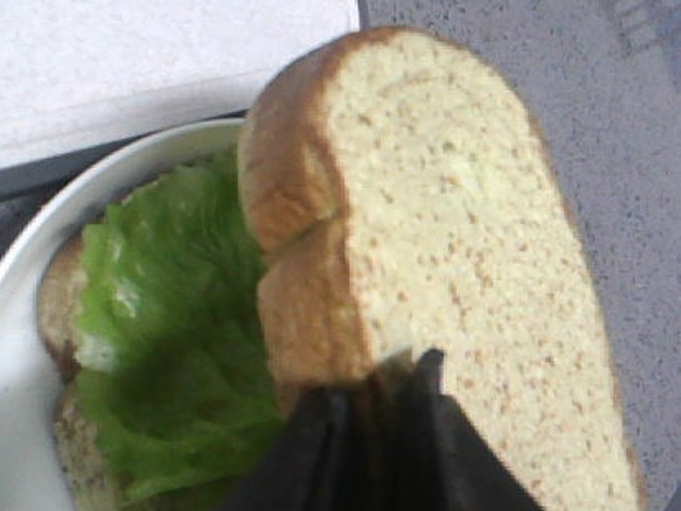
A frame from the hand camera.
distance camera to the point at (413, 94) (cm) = 15.2
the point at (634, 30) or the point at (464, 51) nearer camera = point at (464, 51)
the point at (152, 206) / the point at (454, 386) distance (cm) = 7.8
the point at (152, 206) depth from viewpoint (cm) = 17.7
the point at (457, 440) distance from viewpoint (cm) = 10.4
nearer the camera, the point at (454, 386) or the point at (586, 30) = point at (454, 386)
